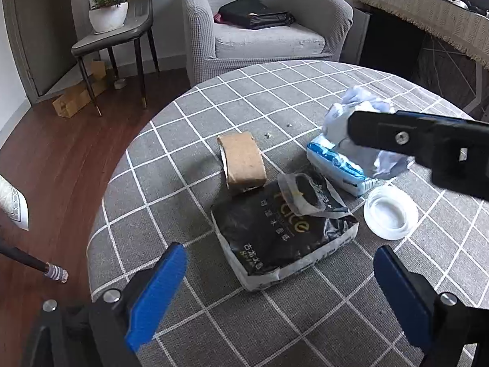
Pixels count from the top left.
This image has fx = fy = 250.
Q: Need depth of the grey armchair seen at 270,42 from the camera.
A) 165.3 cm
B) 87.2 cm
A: B
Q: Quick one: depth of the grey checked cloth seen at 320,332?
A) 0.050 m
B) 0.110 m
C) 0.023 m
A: B
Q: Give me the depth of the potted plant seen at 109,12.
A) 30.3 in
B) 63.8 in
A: A
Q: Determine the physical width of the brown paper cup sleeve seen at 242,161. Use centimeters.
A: 2.3 cm
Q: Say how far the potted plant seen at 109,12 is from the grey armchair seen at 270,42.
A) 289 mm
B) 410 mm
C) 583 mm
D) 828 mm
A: D
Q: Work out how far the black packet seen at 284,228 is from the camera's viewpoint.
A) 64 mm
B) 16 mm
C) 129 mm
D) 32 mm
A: C
